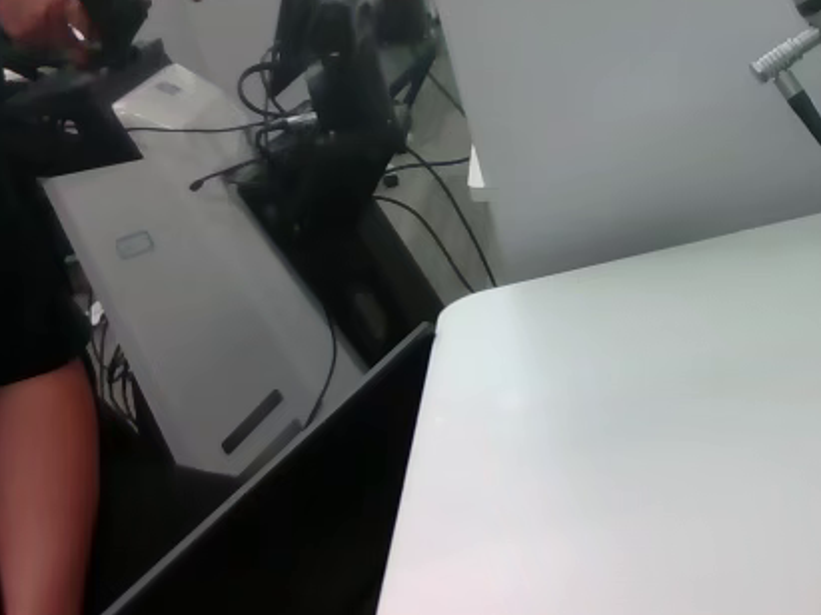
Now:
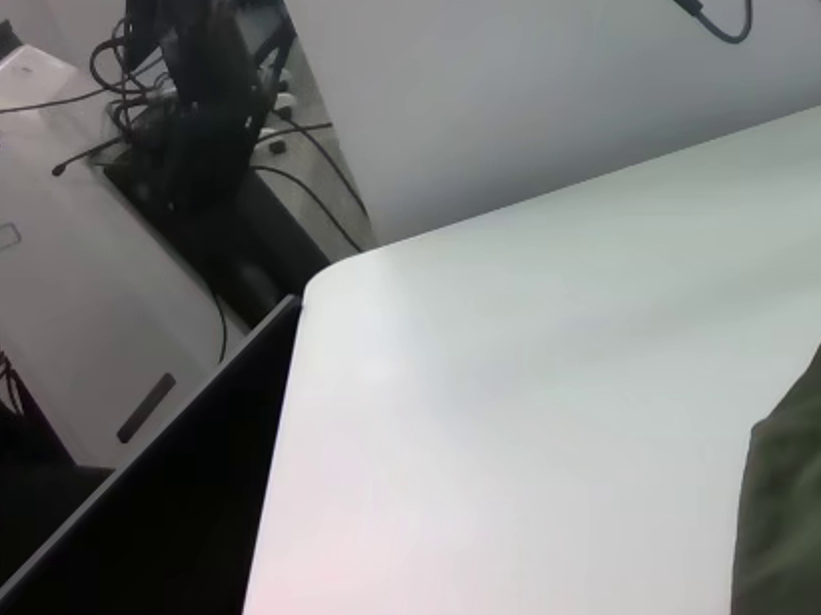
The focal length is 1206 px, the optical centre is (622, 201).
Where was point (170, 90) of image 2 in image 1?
[310, 118]
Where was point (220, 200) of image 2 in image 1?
[343, 226]
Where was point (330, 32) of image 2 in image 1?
[485, 73]
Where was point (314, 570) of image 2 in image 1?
[446, 586]
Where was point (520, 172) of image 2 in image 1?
[651, 221]
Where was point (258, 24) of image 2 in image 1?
[394, 61]
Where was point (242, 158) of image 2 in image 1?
[369, 188]
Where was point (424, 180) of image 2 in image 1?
[558, 221]
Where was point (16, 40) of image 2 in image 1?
[167, 59]
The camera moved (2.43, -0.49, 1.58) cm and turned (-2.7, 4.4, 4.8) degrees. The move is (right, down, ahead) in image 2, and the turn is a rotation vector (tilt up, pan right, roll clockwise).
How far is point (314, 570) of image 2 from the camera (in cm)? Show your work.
Same point in image 1: (446, 586)
Lens distortion: small
Without the rotation = (446, 586) rotated by (2.7, -4.4, -4.8) degrees = (384, 546)
Disparity in x = 384 - 314 = 70 px
Pixels from centre = 384 - 622 = -238 px
Depth = (focal length * move right - pixels from centre * move ahead) / disparity = (1206 * 2.43 - (-238) * 1.58) / 70 = (2930.58 - (-376.04)) / 70 = 3306.62 / 70 = 47.2 cm
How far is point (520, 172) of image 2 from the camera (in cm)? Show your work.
Same point in image 1: (651, 221)
Lens distortion: small
Without the rotation = (651, 221) rotated by (2.7, -4.4, -4.8) degrees = (558, 166)
Disparity in x = 558 - 520 = 38 px
Pixels from centre = 558 - 622 = -64 px
Depth = (focal length * move right - pixels from centre * move ahead) / disparity = (1206 * 2.43 - (-64) * 1.58) / 38 = (2930.58 - (-101.12)) / 38 = 3031.7 / 38 = 79.8 cm
